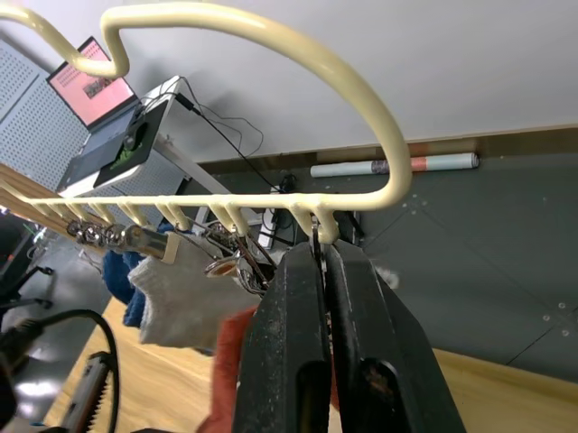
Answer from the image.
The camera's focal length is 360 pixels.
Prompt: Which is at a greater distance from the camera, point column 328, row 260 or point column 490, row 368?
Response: point column 490, row 368

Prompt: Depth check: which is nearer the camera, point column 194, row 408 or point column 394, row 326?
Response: point column 394, row 326

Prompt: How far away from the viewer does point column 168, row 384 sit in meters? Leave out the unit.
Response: 0.443

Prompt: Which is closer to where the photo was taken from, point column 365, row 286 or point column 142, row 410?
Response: point column 365, row 286

